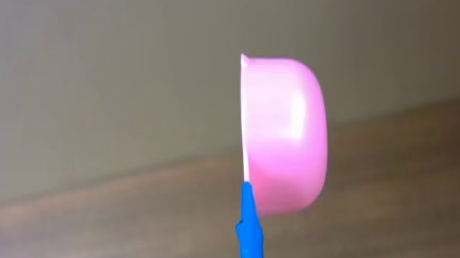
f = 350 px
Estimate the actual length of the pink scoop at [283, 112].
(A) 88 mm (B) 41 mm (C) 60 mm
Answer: C
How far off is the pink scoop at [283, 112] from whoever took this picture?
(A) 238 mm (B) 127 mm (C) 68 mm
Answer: B
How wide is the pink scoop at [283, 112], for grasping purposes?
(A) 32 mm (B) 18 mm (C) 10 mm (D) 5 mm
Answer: A
